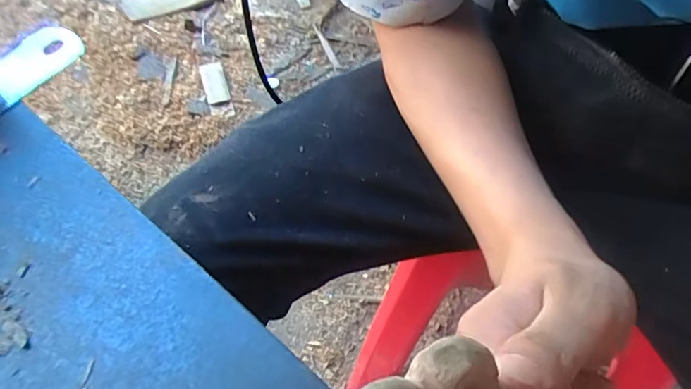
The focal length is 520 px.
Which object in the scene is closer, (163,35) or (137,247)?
(137,247)

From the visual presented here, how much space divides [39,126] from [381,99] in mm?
288

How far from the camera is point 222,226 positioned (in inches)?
14.25

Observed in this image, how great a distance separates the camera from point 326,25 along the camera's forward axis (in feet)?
5.213

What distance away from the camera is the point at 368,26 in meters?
1.556

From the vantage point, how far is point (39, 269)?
13.7cm

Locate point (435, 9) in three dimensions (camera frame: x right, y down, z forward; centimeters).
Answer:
(6.4, -13.3, 37.3)

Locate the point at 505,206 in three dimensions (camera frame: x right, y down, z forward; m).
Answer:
(0.089, 0.007, 0.290)

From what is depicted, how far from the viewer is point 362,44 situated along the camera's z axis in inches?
59.12

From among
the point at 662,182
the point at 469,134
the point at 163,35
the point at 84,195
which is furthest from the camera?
the point at 163,35

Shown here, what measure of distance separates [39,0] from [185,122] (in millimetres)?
1289

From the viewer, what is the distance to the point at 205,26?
1.701m

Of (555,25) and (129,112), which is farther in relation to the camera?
(129,112)

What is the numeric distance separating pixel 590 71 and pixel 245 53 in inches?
52.45

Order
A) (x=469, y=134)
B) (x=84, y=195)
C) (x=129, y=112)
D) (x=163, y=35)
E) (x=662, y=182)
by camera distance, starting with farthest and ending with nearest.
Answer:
(x=163, y=35) > (x=129, y=112) > (x=662, y=182) > (x=469, y=134) > (x=84, y=195)

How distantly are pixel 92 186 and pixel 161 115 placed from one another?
1316mm

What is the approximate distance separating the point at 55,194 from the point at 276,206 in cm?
22.6

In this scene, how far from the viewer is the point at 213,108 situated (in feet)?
4.358

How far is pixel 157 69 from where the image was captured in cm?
152.5

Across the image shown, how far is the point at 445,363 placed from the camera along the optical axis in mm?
124

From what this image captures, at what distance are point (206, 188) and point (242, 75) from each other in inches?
45.37

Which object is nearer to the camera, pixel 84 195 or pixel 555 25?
pixel 84 195

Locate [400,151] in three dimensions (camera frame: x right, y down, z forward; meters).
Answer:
(0.044, -0.034, 0.411)
